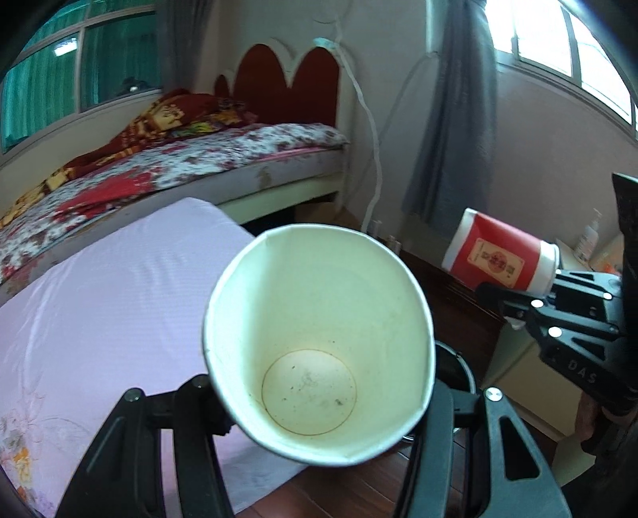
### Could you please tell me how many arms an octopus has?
Eight arms.

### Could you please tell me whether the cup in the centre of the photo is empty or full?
It is empty.

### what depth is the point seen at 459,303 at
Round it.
about 0.89m

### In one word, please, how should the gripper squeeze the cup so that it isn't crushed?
Gently

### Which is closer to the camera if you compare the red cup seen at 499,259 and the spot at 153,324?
the red cup seen at 499,259

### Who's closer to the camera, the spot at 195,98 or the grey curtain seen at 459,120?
the grey curtain seen at 459,120

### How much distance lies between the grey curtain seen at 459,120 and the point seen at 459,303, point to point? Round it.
about 0.72m

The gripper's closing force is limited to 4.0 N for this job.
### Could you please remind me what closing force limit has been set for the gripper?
The closing force limit is 4.0 N.

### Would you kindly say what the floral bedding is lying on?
The bed.

